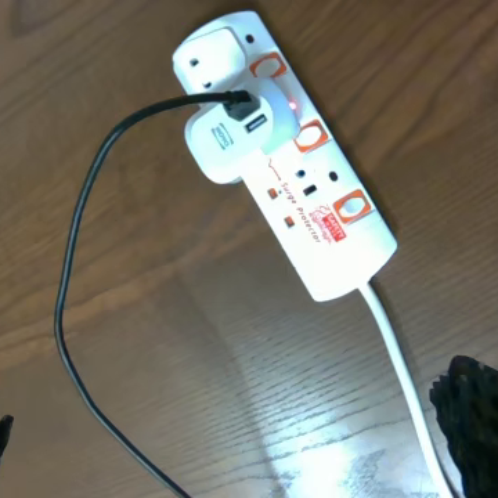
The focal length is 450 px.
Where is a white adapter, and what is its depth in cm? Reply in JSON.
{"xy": [269, 147], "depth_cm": 27.6}
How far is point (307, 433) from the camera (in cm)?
34.1
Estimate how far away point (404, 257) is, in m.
0.308
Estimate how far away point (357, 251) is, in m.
0.294
